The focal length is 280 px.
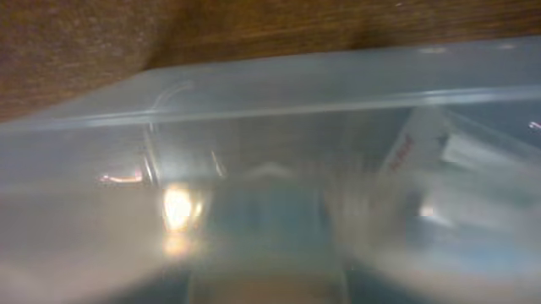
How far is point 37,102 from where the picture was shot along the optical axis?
0.120 meters

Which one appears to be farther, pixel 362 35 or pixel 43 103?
pixel 43 103

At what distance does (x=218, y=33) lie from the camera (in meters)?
0.100

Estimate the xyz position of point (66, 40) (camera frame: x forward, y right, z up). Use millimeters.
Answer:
(106, -80, 44)

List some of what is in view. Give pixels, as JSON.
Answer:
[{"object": "container", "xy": [279, 93]}]

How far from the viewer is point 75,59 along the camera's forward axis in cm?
11.0

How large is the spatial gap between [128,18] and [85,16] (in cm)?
1.7

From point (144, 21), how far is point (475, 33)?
0.384ft

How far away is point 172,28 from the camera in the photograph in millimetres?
100

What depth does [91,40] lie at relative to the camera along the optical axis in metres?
0.105

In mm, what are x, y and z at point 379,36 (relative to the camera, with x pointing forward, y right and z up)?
(96, 38, 41)

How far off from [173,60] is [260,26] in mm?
36

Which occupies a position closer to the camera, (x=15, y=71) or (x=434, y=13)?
(x=434, y=13)

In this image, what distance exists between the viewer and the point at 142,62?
0.353ft

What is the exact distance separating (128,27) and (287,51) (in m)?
0.061

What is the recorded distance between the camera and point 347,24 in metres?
0.095

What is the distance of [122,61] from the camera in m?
0.108
